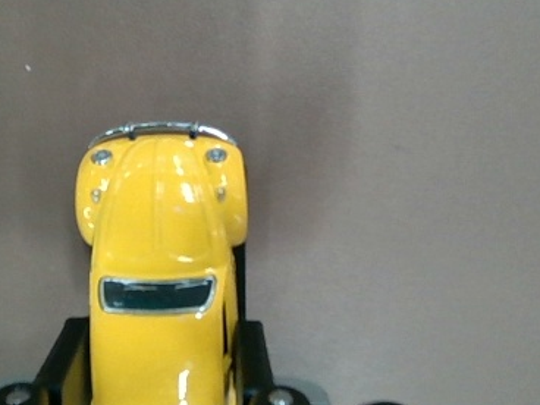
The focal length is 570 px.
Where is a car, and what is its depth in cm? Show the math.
Location: (162, 292)
Edge pixels: (90, 308), (236, 308)
Size in pixels = 236 - 90 = 146 px
Physical size: about 3.9 cm
Distance = focal length * physical size / size in pixels = 570 * 3.9 / 146 = 15.2 cm
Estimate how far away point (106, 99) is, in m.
0.170
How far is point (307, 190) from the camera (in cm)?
17.2
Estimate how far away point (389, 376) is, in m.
0.180
